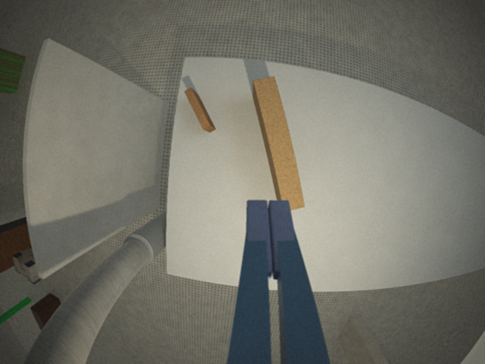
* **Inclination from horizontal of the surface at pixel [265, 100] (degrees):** 0
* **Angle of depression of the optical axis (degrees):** 82
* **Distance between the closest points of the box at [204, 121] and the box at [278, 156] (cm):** 9
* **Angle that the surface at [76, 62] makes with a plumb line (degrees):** 0
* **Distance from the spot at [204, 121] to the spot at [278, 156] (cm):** 15
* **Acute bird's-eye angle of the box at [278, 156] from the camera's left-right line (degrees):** 77
